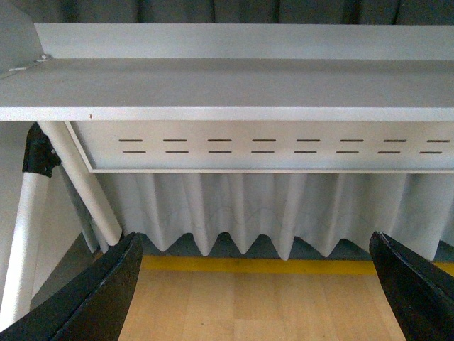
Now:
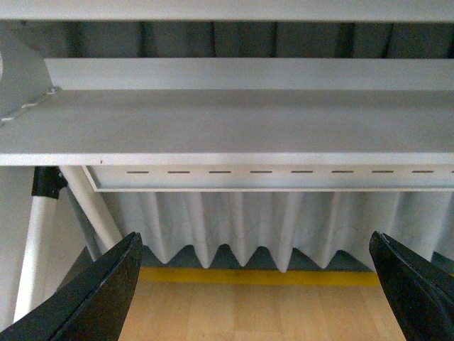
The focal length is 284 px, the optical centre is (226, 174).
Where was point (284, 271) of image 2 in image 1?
[285, 260]
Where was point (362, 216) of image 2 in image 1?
[366, 202]
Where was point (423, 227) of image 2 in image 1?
[428, 214]
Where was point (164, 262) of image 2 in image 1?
[163, 250]
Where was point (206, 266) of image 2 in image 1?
[205, 254]
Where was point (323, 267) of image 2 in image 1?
[326, 256]
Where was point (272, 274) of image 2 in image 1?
[273, 263]
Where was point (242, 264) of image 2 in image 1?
[243, 252]
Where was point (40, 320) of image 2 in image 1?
on the gripper
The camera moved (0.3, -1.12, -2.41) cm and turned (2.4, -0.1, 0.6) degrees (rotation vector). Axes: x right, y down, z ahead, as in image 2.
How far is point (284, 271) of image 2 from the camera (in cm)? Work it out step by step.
Same point in image 1: (285, 260)
Lens distortion: small
Without the rotation = (285, 260) rotated by (-2.4, 0.1, -0.6) degrees = (287, 273)
Parallax in x = 287 - 284 = 3 px, too small to triangulate
Depth ≈ 82.2 cm
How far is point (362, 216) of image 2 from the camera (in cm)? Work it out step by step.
Same point in image 1: (366, 202)
Lens distortion: small
Without the rotation = (366, 202) rotated by (-2.4, 0.1, -0.6) degrees = (368, 213)
Parallax in x = 368 - 362 = 6 px, too small to triangulate
Depth ≈ 72.8 cm
